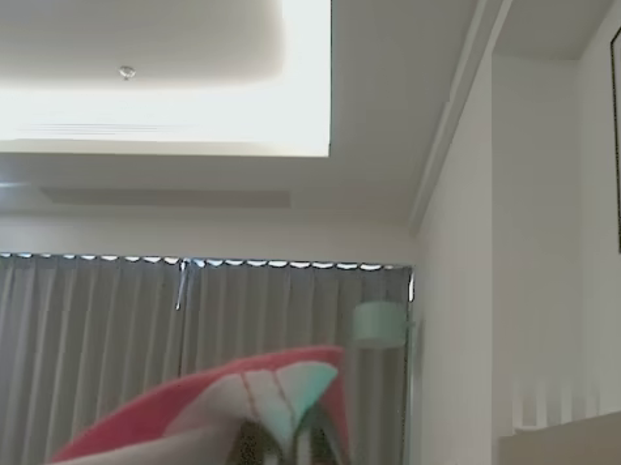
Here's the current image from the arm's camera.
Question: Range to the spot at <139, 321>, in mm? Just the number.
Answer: 4034

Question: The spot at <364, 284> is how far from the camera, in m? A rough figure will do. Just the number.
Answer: 4.13

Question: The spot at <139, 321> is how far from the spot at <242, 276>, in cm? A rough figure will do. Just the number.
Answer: 72

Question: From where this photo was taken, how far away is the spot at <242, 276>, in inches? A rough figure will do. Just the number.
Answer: 163

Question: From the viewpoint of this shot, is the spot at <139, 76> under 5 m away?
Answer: yes

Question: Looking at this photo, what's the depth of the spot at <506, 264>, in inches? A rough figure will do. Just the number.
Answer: 81

